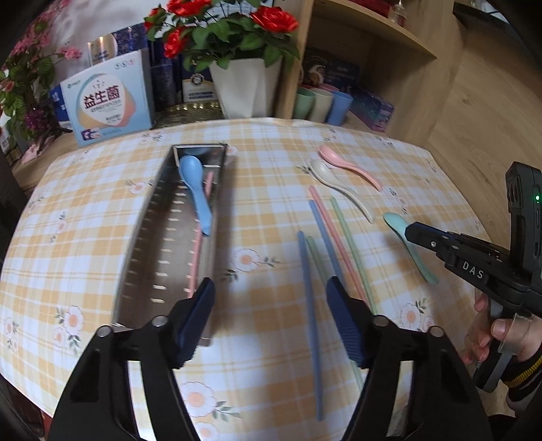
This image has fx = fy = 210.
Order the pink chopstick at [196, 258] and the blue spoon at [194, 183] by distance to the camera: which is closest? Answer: the pink chopstick
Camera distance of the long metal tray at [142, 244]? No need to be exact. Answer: around 203 millimetres
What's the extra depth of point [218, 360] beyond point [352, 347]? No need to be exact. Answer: around 93 millimetres
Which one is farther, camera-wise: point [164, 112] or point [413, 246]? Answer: point [164, 112]
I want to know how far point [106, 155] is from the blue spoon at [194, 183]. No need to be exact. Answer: around 275 millimetres
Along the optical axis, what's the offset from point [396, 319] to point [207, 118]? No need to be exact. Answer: around 302 millimetres
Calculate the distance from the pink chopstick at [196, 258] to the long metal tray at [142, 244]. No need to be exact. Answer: around 67 millimetres
